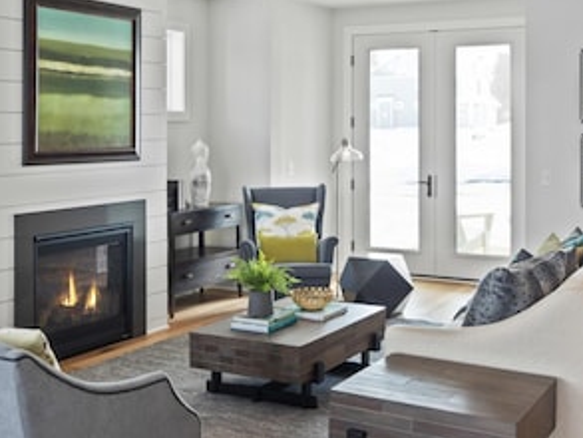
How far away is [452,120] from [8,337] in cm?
605

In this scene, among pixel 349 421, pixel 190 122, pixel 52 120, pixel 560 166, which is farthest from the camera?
pixel 190 122

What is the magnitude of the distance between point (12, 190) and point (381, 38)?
14.2 feet

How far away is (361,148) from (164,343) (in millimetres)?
3394

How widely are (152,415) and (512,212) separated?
5680 millimetres

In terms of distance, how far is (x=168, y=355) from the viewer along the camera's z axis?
5495mm

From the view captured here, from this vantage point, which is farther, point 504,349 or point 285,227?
point 285,227

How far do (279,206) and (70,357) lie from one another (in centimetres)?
221

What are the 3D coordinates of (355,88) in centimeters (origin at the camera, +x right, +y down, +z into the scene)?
(62, -127, 844)

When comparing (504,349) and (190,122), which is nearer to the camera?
(504,349)

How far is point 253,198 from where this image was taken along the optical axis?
7.04 meters

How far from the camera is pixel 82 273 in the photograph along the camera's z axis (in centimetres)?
562

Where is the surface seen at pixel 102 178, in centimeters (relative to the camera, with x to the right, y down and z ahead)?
(-123, -27, 572)

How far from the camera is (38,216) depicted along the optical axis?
5253 millimetres

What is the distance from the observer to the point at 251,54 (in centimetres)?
759

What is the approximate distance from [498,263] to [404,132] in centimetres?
152

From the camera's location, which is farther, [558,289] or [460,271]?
[460,271]

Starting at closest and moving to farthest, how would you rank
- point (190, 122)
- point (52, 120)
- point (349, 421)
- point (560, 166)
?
point (349, 421) → point (52, 120) → point (560, 166) → point (190, 122)

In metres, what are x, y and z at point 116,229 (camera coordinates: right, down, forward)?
(-1.15, 0.07, 5.80)

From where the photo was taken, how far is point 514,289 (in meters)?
3.35

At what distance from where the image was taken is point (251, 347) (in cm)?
424

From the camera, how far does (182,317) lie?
6.61 meters

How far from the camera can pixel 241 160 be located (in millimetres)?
7694
